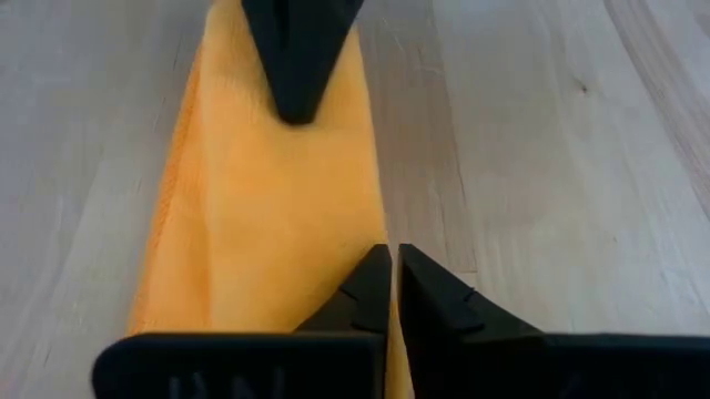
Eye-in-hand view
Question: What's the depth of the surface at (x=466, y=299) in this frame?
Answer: Roughly 0.070 meters

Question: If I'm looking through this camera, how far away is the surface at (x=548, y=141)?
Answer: Roughly 0.156 meters

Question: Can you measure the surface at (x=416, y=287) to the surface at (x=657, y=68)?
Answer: Roughly 0.192 meters

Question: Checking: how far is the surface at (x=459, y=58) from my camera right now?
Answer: Roughly 0.174 meters

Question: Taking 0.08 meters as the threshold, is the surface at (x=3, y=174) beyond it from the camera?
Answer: Yes

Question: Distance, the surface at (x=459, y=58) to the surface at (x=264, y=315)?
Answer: Roughly 0.148 meters

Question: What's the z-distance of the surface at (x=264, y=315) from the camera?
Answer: Roughly 0.095 meters

